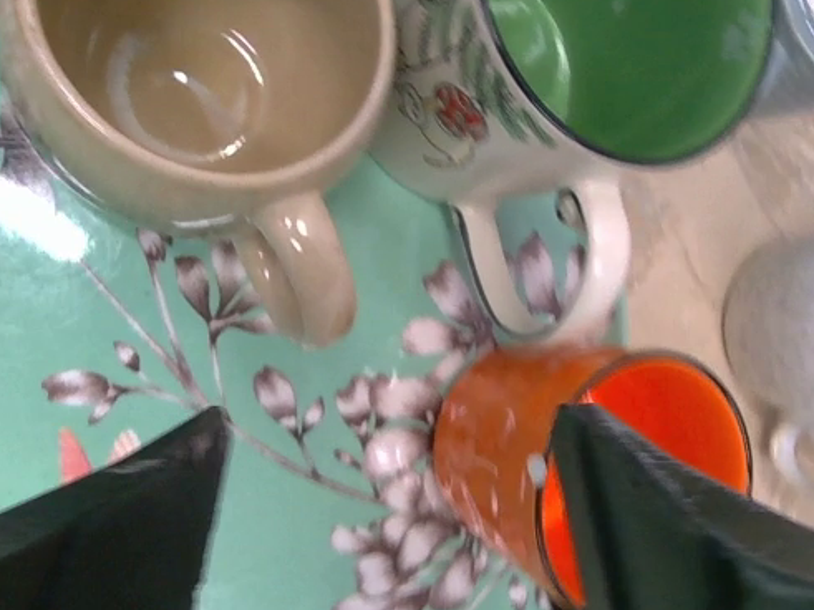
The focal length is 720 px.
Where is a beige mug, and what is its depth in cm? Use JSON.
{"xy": [191, 10], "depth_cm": 22.0}
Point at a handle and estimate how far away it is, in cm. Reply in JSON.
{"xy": [294, 259], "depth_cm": 18.2}
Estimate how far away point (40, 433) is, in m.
0.229
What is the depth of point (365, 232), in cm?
27.2
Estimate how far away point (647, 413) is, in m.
0.243
